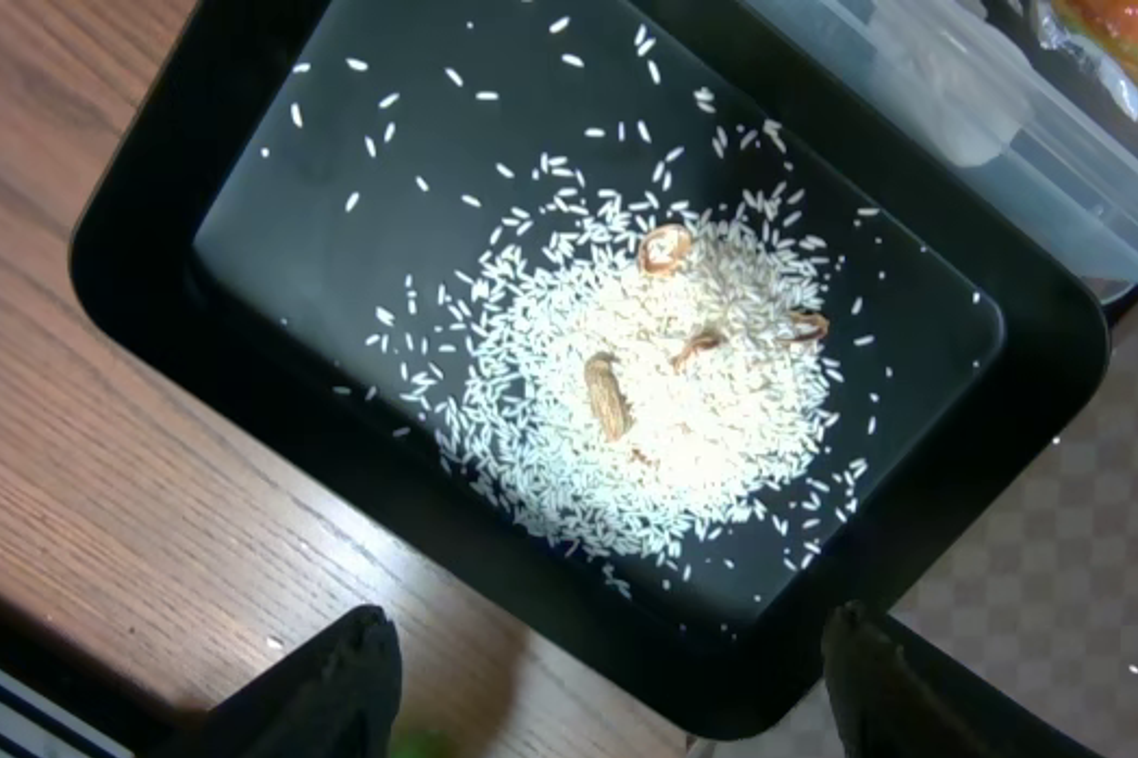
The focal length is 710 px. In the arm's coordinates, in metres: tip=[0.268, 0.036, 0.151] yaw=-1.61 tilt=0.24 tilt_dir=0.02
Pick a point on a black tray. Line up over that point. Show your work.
Black tray: pixel (248, 322)
Where the gripper would land: (608, 400)
Error right in the picture ~ -0.129 m
Error up in the picture ~ 0.023 m
Picture right, in the arm's axes = (cos(yaw), sin(yaw)) = (cos(-1.61), sin(-1.61)) = (-0.039, -0.999)
Picture up, in the arm's axes = (-sin(yaw), cos(yaw)) = (0.999, -0.039)
Move = error right * picture right + error up * picture up = -0.129 * (-0.039, -0.999) + 0.023 * (0.999, -0.039) = (0.028, 0.128) m
New position = tip + move = (0.268, 0.036) + (0.028, 0.128) = (0.296, 0.164) m
Distance to move = sqrt(0.028**2 + 0.128**2) = 0.131 m
Already lined up (within 0.02 m)? 0.131 >= 0.02, so no
